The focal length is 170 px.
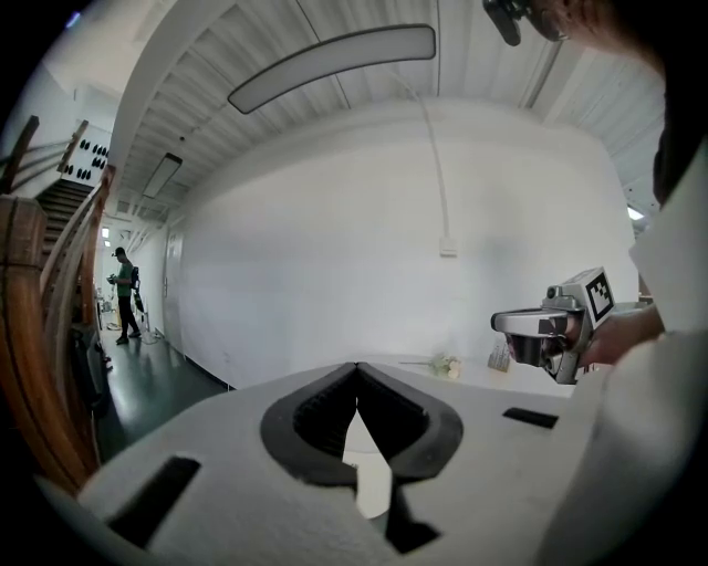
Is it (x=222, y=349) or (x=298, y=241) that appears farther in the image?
(x=222, y=349)

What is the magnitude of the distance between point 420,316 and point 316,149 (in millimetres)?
1395

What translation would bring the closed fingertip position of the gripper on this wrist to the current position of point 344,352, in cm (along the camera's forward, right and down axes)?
(84.7, -7.0, 37.4)

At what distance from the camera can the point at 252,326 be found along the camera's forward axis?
119.3 cm

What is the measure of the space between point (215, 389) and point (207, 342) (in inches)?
20.49

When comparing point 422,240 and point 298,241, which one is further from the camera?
point 298,241

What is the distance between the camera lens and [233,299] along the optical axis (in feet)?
4.18

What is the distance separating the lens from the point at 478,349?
740mm

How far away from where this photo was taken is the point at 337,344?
0.97 metres

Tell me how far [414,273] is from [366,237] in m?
0.34

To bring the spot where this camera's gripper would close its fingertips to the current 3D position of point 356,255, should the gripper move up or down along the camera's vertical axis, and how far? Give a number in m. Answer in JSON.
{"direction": "up", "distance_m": 0.201}

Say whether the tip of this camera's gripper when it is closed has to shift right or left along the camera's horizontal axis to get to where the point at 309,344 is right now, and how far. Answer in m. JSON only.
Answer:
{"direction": "left", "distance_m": 0.306}

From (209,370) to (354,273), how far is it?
2048 mm

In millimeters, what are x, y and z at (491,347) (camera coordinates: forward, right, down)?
(714, 735, 358)

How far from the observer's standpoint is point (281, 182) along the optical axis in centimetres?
116.4

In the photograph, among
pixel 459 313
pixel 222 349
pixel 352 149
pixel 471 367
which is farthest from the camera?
pixel 222 349

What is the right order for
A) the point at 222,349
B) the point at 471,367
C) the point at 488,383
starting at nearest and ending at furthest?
1. the point at 488,383
2. the point at 471,367
3. the point at 222,349

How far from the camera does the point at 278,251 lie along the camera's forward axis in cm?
113.3

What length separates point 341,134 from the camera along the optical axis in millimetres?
1028

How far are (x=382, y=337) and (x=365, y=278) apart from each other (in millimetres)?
350

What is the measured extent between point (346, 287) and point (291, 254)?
464 mm

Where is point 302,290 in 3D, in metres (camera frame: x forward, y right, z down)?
(1.058, -0.341, 0.058)

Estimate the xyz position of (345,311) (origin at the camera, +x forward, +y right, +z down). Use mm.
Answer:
(966, -54, 176)

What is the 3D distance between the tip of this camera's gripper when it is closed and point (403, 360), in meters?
0.81

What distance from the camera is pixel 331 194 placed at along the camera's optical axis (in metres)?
1.02

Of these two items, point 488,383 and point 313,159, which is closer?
point 488,383

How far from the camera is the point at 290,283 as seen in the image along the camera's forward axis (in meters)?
1.09
